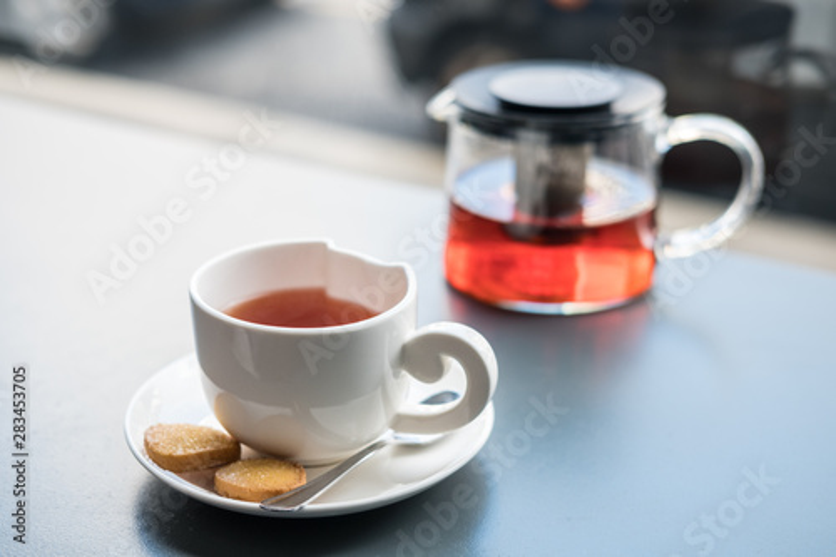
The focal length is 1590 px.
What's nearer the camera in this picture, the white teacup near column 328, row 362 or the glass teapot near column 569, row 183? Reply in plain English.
It looks like the white teacup is nearer.
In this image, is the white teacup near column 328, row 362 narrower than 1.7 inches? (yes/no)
no
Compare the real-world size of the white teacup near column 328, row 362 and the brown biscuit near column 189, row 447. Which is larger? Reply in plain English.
Probably the white teacup.
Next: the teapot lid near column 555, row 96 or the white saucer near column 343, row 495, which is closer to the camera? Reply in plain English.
That's the white saucer.
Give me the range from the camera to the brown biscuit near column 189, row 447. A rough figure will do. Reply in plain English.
27 inches.
